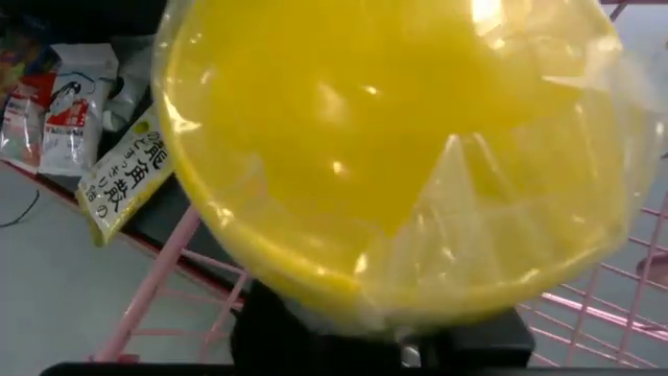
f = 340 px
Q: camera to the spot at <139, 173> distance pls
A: ~45.4 centimetres
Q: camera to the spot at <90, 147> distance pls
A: ~51.4 centimetres
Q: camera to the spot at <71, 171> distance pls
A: ~51.6 centimetres
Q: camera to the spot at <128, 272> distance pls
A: ~96.7 centimetres
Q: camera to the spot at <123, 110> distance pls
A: ~53.4 centimetres
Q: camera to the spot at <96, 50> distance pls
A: ~54.1 centimetres
